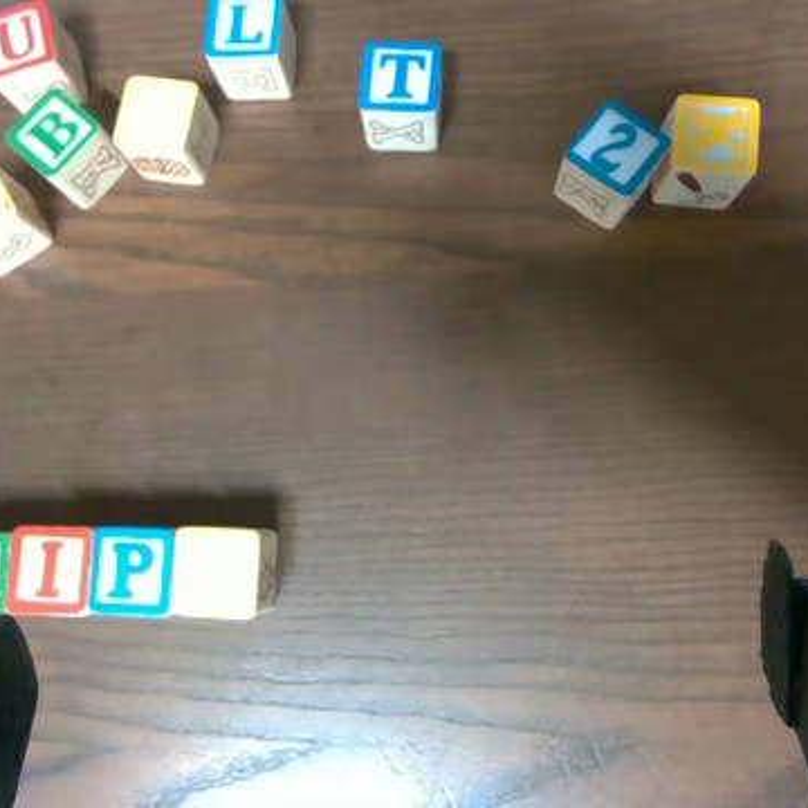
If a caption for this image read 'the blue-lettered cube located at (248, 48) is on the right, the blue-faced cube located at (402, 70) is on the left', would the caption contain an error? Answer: yes
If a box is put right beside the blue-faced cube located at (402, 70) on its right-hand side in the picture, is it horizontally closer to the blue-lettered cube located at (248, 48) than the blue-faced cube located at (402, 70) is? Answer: no
